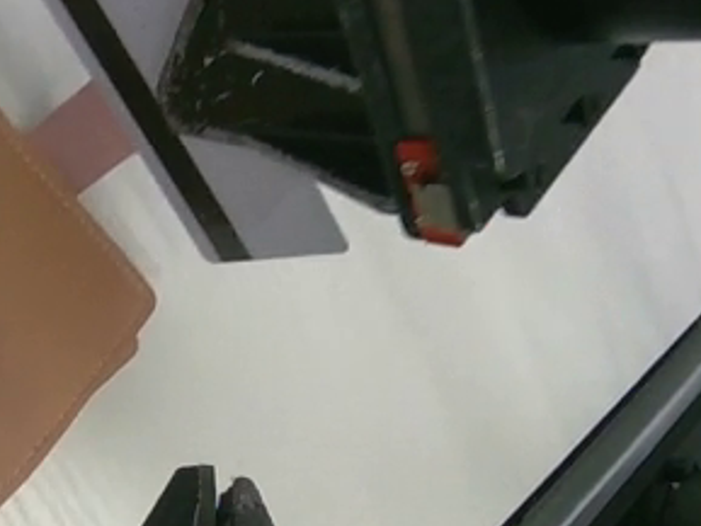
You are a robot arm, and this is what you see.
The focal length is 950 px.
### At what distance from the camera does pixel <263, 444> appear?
0.28 m

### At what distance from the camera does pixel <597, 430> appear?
0.41 m

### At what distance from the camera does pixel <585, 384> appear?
0.40 m

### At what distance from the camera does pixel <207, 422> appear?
0.27 m

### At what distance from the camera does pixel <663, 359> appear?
0.46 m

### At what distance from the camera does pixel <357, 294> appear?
0.32 m

